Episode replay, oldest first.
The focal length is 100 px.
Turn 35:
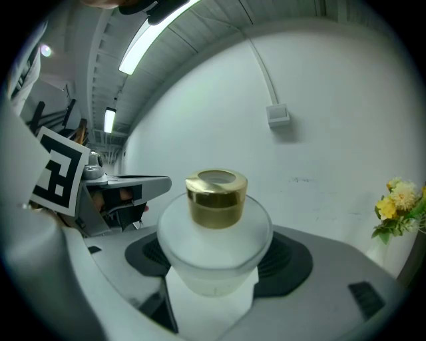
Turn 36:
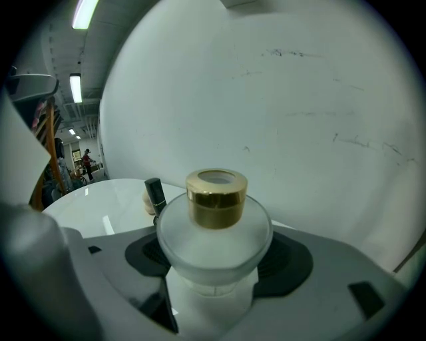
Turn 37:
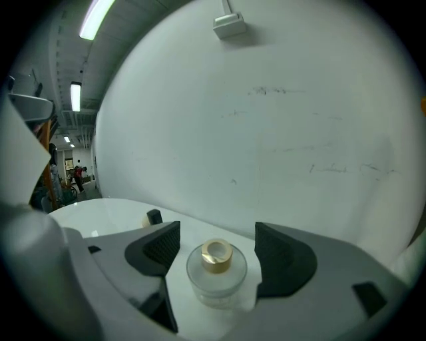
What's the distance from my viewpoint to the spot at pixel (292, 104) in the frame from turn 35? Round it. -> 0.30 metres
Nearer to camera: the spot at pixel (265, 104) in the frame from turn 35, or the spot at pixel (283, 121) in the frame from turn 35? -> the spot at pixel (283, 121) in the frame from turn 35
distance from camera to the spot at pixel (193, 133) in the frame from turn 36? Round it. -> 0.23 metres
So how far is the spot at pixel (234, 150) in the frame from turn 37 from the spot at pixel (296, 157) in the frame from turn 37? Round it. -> 0.12 metres
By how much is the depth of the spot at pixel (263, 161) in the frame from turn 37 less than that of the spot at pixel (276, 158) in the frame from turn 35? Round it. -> 0.17 metres
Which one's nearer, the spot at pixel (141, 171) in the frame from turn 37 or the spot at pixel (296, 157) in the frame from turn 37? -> the spot at pixel (296, 157) in the frame from turn 37
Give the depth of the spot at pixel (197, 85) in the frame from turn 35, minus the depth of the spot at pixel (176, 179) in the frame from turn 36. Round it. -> 0.30 metres
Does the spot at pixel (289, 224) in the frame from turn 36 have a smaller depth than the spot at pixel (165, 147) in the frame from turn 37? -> yes
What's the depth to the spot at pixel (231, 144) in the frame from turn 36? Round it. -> 0.19 metres
